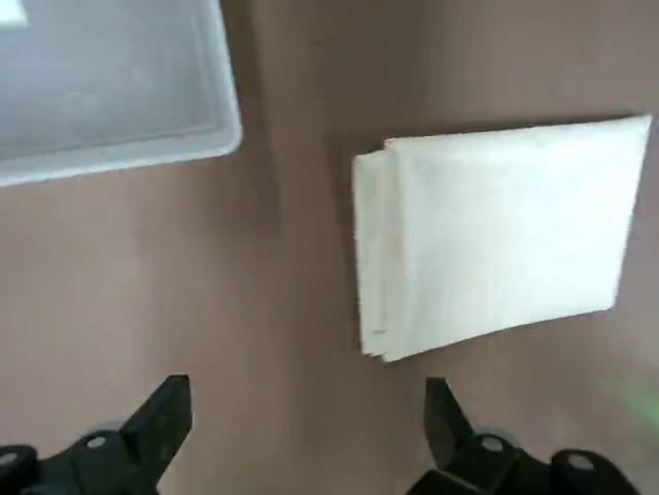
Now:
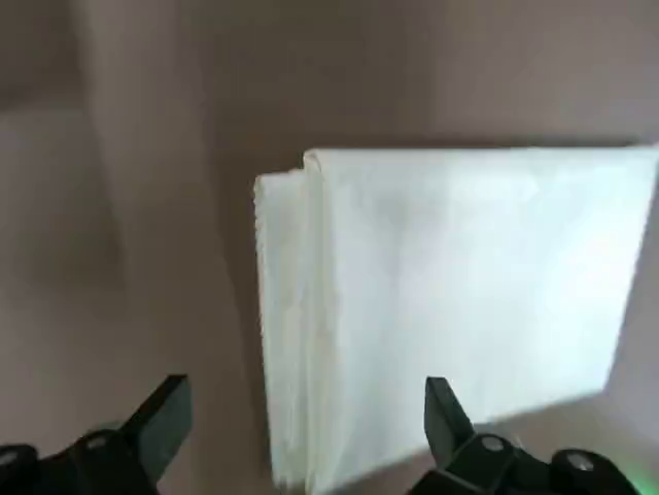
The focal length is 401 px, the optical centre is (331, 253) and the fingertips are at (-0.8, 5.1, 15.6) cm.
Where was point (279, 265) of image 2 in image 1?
[368, 209]
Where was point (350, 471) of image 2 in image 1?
[415, 349]
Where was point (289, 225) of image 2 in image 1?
[375, 184]
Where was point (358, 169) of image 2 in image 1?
[419, 149]
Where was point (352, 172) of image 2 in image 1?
[415, 151]
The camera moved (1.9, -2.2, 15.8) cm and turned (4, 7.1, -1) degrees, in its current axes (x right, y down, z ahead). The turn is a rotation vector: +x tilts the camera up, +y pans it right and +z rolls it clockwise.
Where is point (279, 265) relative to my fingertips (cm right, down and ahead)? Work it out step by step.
Same point in image 1: (368, 209)
Lens distortion: small
Corrected for the turn = (368, 209) rotated by (-4, -7.1, 1) degrees = (319, 238)
Disparity in x = 319 − 279 = 40 px
Pixels from centre = 319 − 331 = -12 px
Depth = (focal length × move right − pixels from centre × move ahead) ÷ disparity = (401 × 1.9 − (-12) × 15.8) ÷ 40 = (761.9 − (-189.6)) ÷ 40 = 951.5 ÷ 40 = 23.8 cm
Right of the camera = (x − centre x) × depth ÷ focal length = (279 − 331) × 23.8 ÷ 401 = -3.1 cm
Down from the camera = (y − centre y) × depth ÷ focal length = (265 − 253) × 23.8 ÷ 401 = 0.7 cm
Offset = (right, down, depth) − fingertips = (-3.1, 0.7, 23.8) − (-0.8, 5.1, 15.6) = (-2.3, -4.4, 8.2) cm
Would closing now pinch that exact spot? no
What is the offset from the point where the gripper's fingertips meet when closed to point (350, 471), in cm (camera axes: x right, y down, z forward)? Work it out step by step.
Same point in image 1: (415, 349)
Lens distortion: small
Corrected for the turn = (415, 349) rotated by (-4, -7.1, 1) degrees = (363, 378)
Disparity in y = 378 − 471 = -93 px
Pixels from centre = 378 − 253 = 125 px
Depth = (focal length × move down − pixels from centre × move ahead) ÷ disparity = (401 × (-2.2) − 125 × 15.8) ÷ (-93) = (-882.2 − 1975) ÷ (-93) = -2857.2 ÷ (-93) = 30.7 cm
Right of the camera ≈ 1.5 cm
Down from the camera ≈ 16.8 cm
Offset = (right, down, depth) − fingertips = (1.5, 16.8, 30.7) − (-0.8, 5.1, 15.6) = (2.3, 11.7, 15.1) cm
Would closing now pinch that exact spot? no
